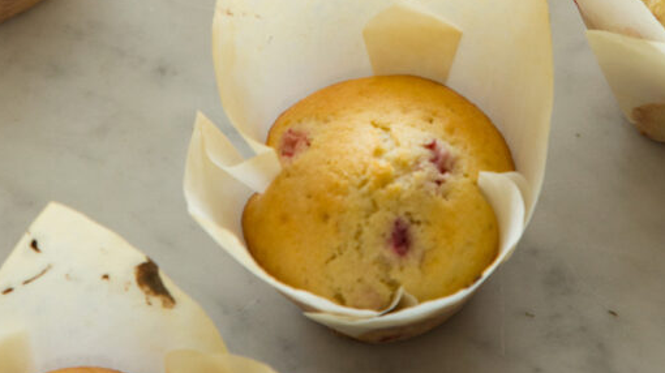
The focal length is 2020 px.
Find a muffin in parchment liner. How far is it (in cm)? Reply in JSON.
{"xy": [354, 39], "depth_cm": 54.1}
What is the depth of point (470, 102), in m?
0.541
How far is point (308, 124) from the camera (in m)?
0.530
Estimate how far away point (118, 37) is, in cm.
60.2
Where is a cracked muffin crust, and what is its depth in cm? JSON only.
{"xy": [378, 193], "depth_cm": 50.8}
